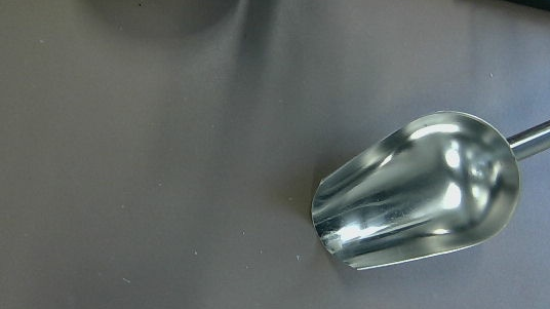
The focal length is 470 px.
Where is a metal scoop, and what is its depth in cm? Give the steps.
Pixel: (434, 189)
Endpoints: (440, 112), (469, 245)
Span in pixels = √((469 - 440)² + (245 - 112)²) = 136 px
Physical span ≈ 9.8 cm
Depth = focal length × physical span / span in pixels = 470 × 9.8 / 136 = 33.9 cm
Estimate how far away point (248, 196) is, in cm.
36.0
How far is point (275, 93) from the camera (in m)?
0.381
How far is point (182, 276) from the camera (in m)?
0.342
